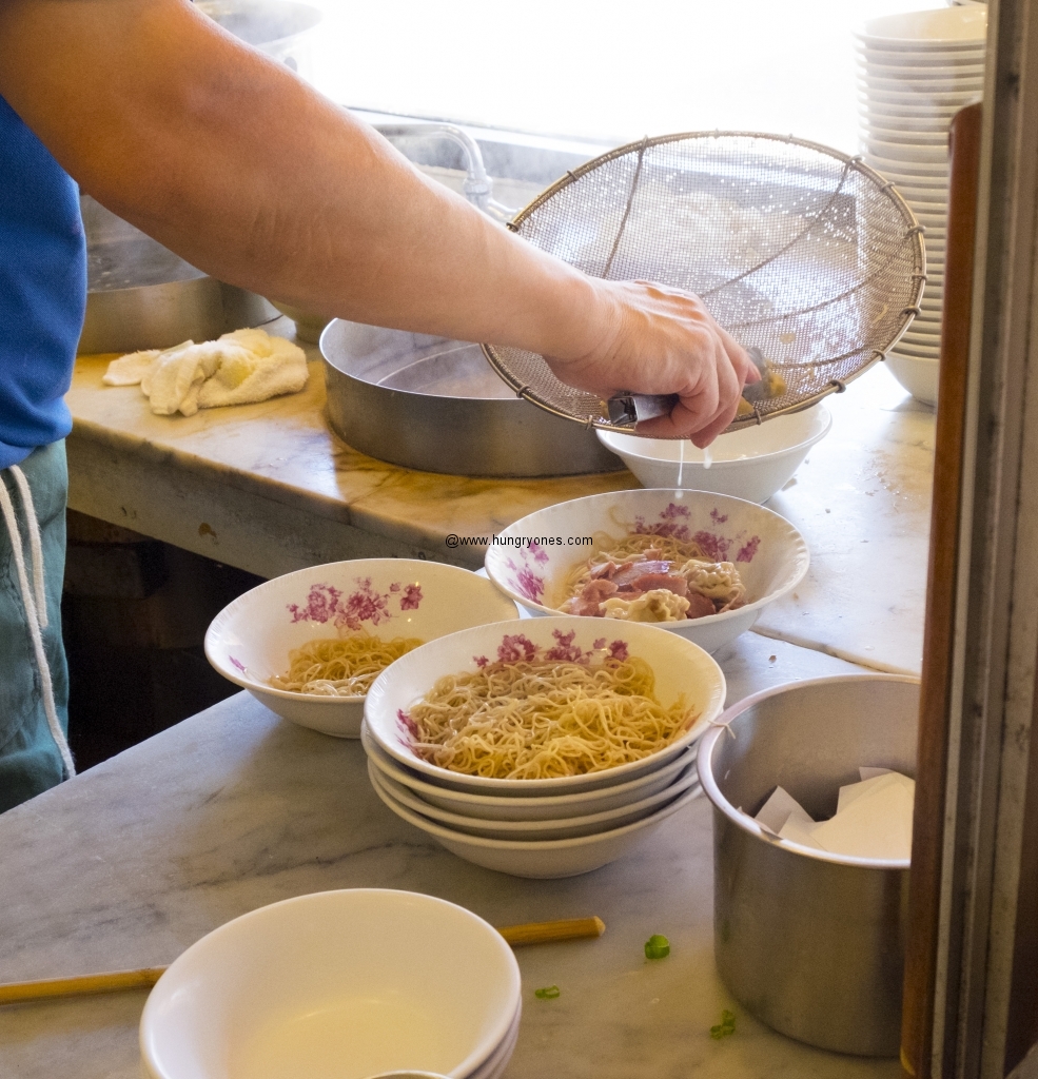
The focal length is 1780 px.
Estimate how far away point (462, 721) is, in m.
0.984
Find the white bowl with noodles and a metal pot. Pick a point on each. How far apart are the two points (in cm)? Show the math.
White bowl with noodles: pixel (548, 644), depth ≈ 103.7 cm
Metal pot: pixel (803, 895), depth ≈ 81.3 cm
Gap in the image plane ≈ 15.1 cm
Depth gap = 103.7 - 81.3 = 22.4 cm
Total distance = sqrt(gap in the image plane^2 + depth gap^2) = sqrt(15.1^2 + 22.4^2) = 27.0 cm
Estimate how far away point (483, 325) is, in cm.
98.1
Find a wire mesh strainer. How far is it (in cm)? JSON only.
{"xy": [739, 258], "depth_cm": 139.0}
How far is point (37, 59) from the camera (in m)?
0.844
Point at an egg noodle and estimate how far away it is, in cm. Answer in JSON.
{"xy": [544, 718], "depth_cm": 98.2}
